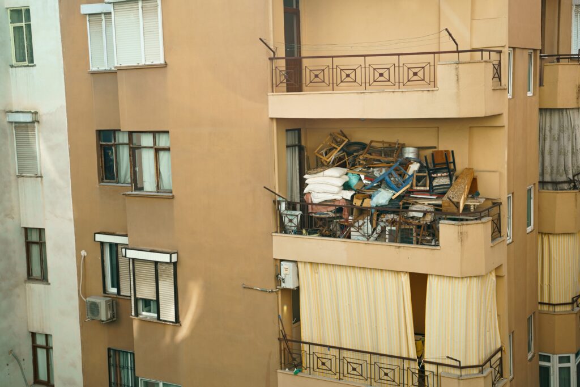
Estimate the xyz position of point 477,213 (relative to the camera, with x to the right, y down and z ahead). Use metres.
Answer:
(3.75, 0.39, 15.23)

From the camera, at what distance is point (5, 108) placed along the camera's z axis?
72.0 ft

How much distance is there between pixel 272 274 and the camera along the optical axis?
17.4 metres

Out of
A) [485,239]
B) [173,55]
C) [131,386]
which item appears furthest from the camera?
[131,386]

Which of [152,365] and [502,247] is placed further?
[152,365]

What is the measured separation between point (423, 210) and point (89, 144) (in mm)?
10003

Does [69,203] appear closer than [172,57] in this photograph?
No

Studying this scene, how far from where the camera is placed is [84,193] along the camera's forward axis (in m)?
21.3

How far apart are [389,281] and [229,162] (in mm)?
4666

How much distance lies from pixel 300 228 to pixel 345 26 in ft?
16.1

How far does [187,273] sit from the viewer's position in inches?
735

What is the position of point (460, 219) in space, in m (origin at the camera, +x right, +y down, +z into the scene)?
(3.53, 0.53, 15.79)

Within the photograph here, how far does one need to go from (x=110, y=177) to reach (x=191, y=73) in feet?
15.5

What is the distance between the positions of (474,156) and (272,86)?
4.74m

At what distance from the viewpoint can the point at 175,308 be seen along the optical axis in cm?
1894

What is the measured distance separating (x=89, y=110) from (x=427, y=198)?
387 inches

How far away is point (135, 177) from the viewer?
19266 mm

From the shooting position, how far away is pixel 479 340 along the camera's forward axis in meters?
15.6

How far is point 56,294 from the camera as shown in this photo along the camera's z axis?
22.1 metres

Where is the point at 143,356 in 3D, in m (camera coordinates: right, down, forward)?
(-3.78, 4.19, 19.69)

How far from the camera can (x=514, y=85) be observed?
17109mm

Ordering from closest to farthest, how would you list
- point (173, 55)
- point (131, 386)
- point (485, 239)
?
point (485, 239) → point (173, 55) → point (131, 386)

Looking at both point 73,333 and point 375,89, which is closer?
point 375,89
